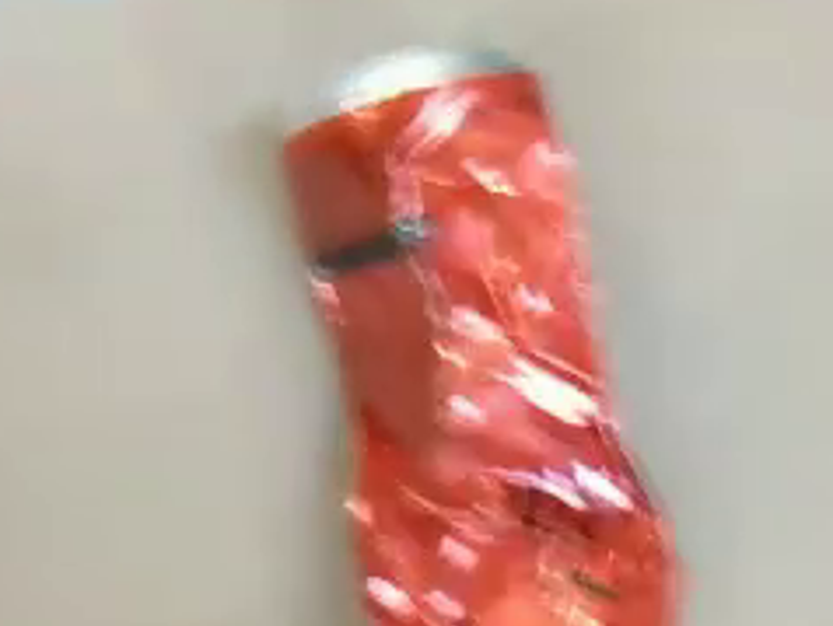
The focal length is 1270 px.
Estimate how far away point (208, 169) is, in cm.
25.7
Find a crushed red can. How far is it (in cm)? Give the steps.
Location: (516, 547)
Opposite edges: (356, 437), (604, 375)
Size in pixels = √((604 − 356)² + (437 − 375)²) = 256 px
Actual size ≈ 4.7 cm
Depth = focal length × actual size / size in pixels = 1270 × 4.7 / 256 = 23.3 cm
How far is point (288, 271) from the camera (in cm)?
25.9
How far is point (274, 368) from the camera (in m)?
0.26
